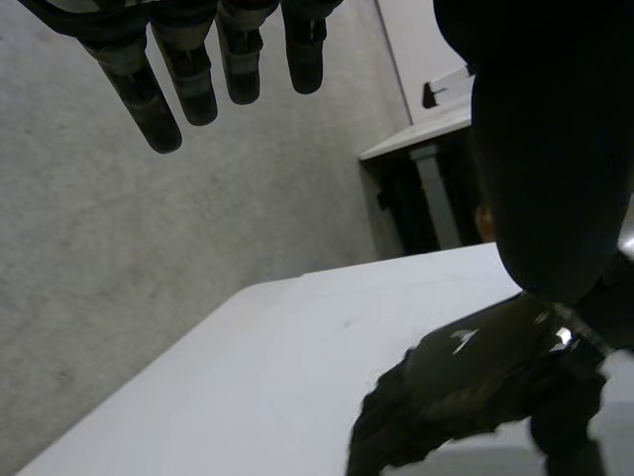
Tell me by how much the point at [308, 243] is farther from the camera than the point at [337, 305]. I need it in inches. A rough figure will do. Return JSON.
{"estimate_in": 24}
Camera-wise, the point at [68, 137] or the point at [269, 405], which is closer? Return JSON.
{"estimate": "point at [269, 405]"}
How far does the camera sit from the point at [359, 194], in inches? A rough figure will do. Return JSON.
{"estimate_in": 66}
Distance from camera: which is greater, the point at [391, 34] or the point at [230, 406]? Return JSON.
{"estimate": "point at [391, 34]"}
